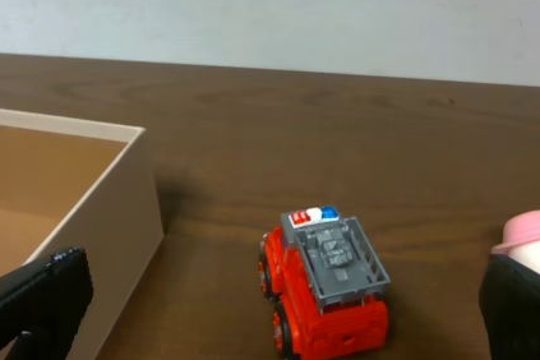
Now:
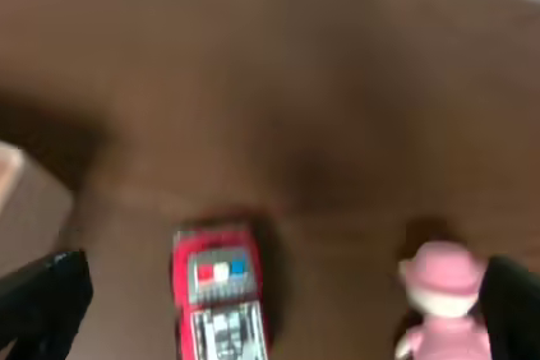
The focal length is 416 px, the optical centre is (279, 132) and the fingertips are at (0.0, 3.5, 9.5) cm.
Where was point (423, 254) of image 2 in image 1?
[510, 225]
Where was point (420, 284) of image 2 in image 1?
[521, 240]
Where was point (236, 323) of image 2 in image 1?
[339, 235]
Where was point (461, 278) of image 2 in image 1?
out of view
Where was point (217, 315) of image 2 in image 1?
[319, 231]
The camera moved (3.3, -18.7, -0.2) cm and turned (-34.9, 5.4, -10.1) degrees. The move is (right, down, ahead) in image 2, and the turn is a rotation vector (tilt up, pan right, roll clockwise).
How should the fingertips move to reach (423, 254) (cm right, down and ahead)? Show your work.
Same point in image 1: (510, 225)
Lens distortion: small
Without the rotation = (510, 225) rotated by (34.9, -5.4, 10.1) degrees = (469, 1)
Parallax in y = 1 - 254 = -253 px
Pixels from centre = 1 - 132 = -131 px
Depth = (focal length × move down - pixels from centre × move ahead) / parallax = (416 × (-18.7) - (-131) × (-0.2)) / (-253) = (-7779.2 - 26.2) / (-253) = -7805.4 / (-253) = 30.9 cm
Right of the camera = (x - centre x) × depth / focal length = (423 - 279) × 30.9 / 416 = 10.7 cm
Down from the camera = (y - centre y) × depth / focal length = (254 - 132) × 30.9 / 416 = 9.1 cm
Offset = (right, down, depth) - fingertips = (10.7, 9.1, 30.9) - (0.0, 3.5, 9.5) = (10.7, 5.6, 21.4) cm
If I closed now, would that point be between the fingertips? no
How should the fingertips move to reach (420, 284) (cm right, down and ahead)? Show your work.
Same point in image 1: (521, 240)
Lens distortion: small
Without the rotation = (521, 240) rotated by (34.9, -5.4, 10.1) degrees = (472, 17)
Parallax in y = 17 - 284 = -267 px
Pixels from centre = 17 - 132 = -115 px
Depth = (focal length × move down - pixels from centre × move ahead) / parallax = (416 × (-18.7) - (-115) × (-0.2)) / (-267) = (-7779.2 - 23) / (-267) = -7802.2 / (-267) = 29.2 cm
Right of the camera ≈ 10.0 cm
Down from the camera ≈ 10.8 cm
Offset = (right, down, depth) - fingertips = (10.0, 10.8, 29.2) - (0.0, 3.5, 9.5) = (10.0, 7.3, 19.7) cm
If I closed now, would that point be between the fingertips? no
